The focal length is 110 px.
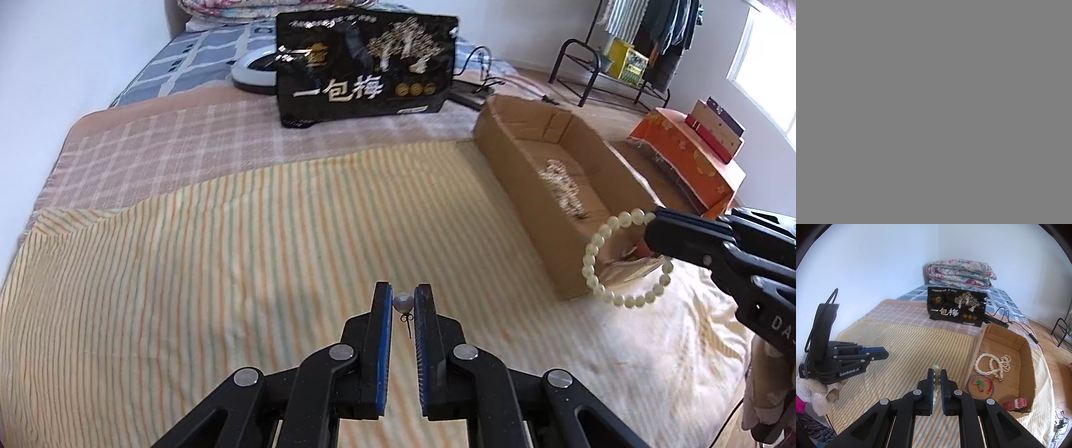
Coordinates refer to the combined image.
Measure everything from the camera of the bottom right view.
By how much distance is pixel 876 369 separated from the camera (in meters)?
0.27

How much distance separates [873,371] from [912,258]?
3.252 ft

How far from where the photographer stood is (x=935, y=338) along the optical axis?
35.6 centimetres

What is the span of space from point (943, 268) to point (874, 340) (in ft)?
3.29

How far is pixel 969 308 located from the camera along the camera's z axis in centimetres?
37.6

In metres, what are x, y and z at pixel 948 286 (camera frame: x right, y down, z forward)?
(0.138, -0.590, 0.972)

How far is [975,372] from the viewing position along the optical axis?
0.821 ft

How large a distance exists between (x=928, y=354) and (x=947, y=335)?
0.10 meters

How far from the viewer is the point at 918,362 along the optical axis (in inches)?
11.29

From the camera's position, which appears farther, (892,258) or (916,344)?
(892,258)

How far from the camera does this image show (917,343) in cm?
34.3

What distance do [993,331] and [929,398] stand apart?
334 millimetres

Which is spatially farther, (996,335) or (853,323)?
(853,323)

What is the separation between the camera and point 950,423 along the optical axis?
170mm

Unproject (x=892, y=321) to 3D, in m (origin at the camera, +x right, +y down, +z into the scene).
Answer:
(-0.189, -0.101, 0.446)

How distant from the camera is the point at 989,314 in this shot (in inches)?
19.62

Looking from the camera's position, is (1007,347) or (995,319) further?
(995,319)

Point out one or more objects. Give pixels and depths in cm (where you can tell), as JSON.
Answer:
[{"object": "pearl necklace", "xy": [993, 364]}, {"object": "red strap", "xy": [1016, 403], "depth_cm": 13.2}, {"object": "cable", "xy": [1013, 322]}, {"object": "open cardboard box", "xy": [1025, 344], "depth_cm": 25.8}, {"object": "pale bead bracelet", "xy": [936, 380]}]
